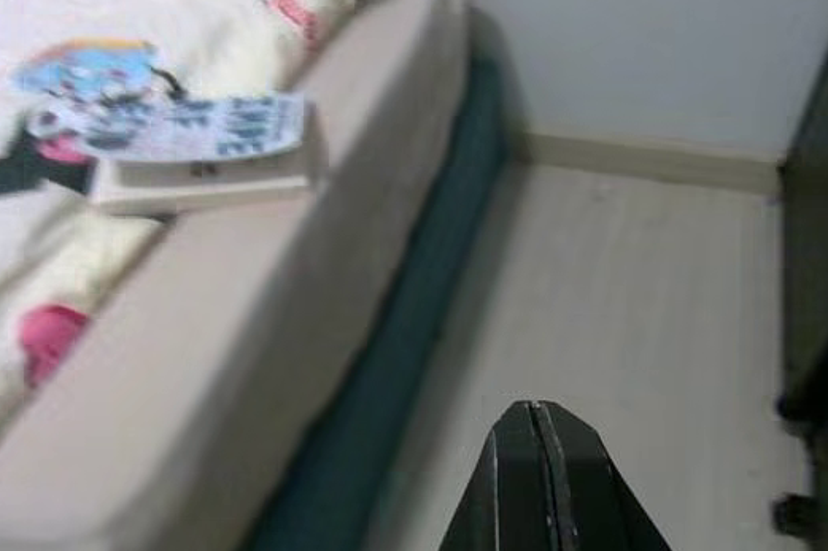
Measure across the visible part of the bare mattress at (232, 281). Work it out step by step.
True size: about 22.2 cm
Opposite edges: (168, 229), (345, 373)
Size in the image = sqrt((345 - 168)^2 + (373 - 229)^2) = 228 px
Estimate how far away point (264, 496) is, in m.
0.62
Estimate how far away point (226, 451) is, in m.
0.55
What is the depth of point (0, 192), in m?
0.59
